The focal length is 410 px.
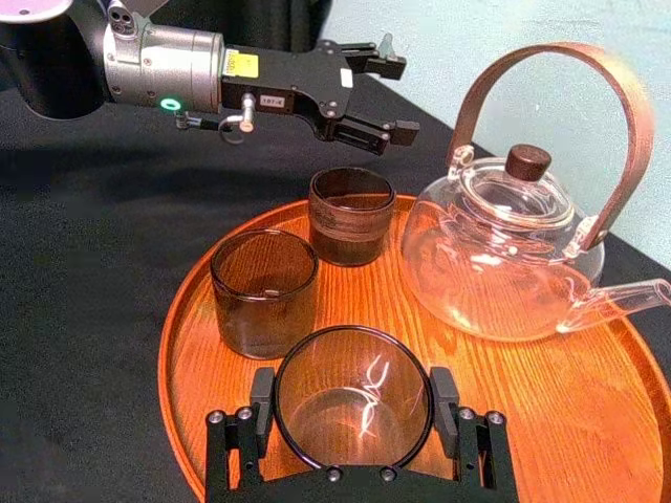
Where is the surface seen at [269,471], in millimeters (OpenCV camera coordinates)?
(-35, 109, 210)

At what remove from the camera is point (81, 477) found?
21.1 centimetres

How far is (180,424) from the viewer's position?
0.757 feet

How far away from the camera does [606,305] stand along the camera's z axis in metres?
0.254

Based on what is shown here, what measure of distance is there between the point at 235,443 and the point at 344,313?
0.550ft

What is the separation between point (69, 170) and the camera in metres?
0.443

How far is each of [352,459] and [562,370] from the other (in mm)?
179

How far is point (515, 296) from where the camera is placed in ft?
0.888

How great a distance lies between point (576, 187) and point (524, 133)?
0.321 ft

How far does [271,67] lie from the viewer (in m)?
0.316

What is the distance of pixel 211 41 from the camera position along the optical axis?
11.61 inches

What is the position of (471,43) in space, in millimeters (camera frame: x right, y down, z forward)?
(184, -296, 565)

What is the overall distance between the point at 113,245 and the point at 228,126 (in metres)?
0.148

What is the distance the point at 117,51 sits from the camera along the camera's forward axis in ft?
0.907

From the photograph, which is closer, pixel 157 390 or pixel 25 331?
pixel 157 390

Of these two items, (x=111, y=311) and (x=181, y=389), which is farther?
(x=111, y=311)

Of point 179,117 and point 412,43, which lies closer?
point 179,117
